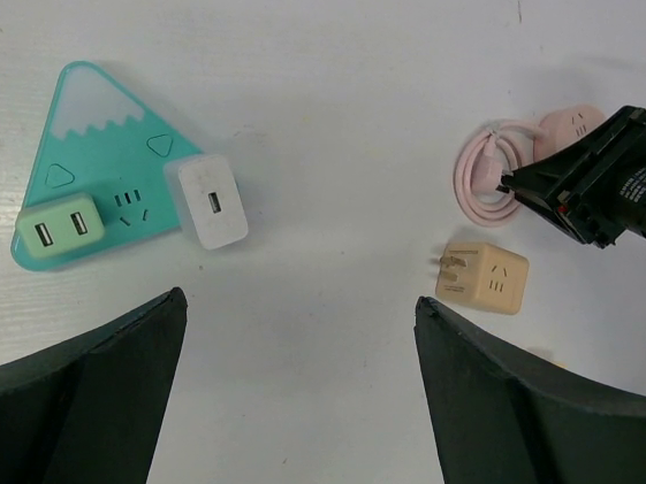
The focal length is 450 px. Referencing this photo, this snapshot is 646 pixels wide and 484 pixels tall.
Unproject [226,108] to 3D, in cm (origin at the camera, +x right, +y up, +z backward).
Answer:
(-7.7, 10.6, -35.9)

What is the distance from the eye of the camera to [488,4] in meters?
0.47

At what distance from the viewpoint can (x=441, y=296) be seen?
43.3 centimetres

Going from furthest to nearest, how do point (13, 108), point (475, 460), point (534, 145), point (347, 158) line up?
point (534, 145), point (347, 158), point (13, 108), point (475, 460)

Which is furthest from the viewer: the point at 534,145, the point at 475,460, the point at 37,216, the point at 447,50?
the point at 534,145

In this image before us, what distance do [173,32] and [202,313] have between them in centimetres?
21.6

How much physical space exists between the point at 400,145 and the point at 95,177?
26.5 centimetres

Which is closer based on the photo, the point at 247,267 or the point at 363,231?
the point at 247,267

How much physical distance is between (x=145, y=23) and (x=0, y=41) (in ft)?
0.31

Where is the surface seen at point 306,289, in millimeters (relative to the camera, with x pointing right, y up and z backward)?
(-14, -41, -386)

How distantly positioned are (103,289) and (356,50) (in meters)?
0.29

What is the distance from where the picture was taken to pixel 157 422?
0.407ft

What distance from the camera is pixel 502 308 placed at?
40.5 centimetres

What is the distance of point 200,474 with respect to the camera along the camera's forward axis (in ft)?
1.14

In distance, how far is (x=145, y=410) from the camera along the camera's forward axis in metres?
0.11

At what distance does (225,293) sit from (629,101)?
555 millimetres

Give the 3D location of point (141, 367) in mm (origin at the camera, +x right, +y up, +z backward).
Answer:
(-45, -31, -111)

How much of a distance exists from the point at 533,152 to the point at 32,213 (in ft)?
1.55

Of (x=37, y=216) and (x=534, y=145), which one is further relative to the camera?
(x=534, y=145)

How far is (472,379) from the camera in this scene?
0.10 metres

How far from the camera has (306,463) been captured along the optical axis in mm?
384

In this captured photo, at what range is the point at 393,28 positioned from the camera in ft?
1.39

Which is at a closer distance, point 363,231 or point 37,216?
point 37,216
